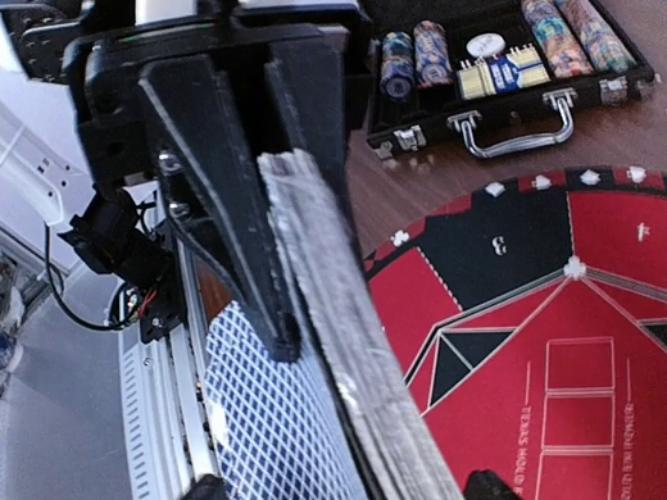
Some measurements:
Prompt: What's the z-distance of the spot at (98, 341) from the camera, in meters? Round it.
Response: 0.53

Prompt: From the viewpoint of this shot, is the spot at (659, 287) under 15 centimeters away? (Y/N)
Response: N

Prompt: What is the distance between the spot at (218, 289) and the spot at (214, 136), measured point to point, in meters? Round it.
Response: 0.38

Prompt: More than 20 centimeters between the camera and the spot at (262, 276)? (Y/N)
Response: N

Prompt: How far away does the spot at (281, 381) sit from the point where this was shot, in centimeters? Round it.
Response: 10

